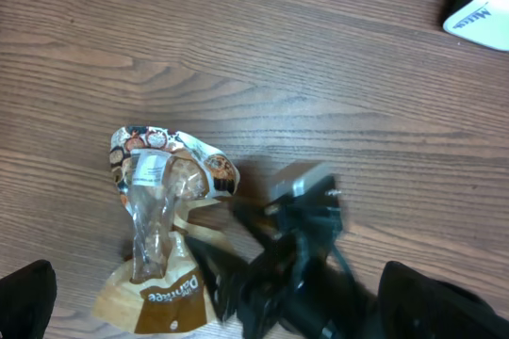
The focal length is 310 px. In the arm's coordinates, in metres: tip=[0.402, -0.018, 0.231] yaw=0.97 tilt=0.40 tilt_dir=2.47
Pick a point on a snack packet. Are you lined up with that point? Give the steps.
Snack packet: pixel (197, 174)
Going straight down, the gripper lands at: (204, 192)
Error right in the image ~ -0.007 m
Error up in the image ~ 0.018 m
Image right, in the arm's axes = (cos(yaw), sin(yaw)) = (cos(0.97), sin(0.97)) = (0.565, 0.825)
Image up, in the arm's axes = (-sin(yaw), cos(yaw)) = (-0.825, 0.565)
Move = error right * image right + error up * image up = -0.007 * (0.565, 0.825) + 0.018 * (-0.825, 0.565) = (-0.019, 0.004) m
Target = tip + move = (0.402, -0.018) + (-0.019, 0.004) = (0.383, -0.014) m
Distance to move = sqrt((-0.019)**2 + 0.004**2) = 0.019 m
Lined up (within 0.02 m)? 0.019 < 0.02, so yes
